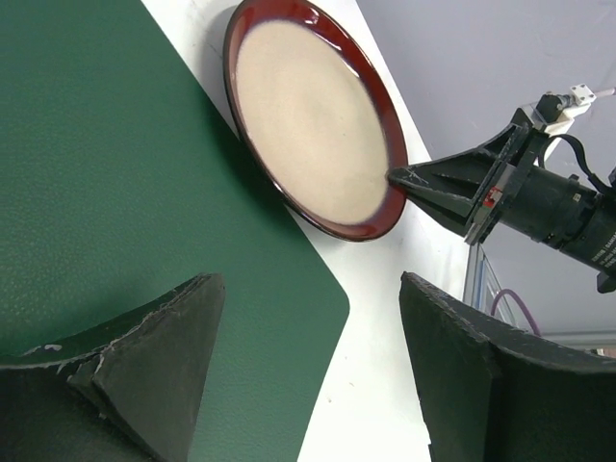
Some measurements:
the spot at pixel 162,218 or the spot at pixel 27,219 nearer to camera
spot at pixel 27,219
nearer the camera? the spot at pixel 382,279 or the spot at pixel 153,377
spot at pixel 153,377
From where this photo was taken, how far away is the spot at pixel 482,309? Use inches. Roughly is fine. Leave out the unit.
23
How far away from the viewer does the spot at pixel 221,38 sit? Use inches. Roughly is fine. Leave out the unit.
10
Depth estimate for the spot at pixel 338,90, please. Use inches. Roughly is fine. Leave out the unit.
14
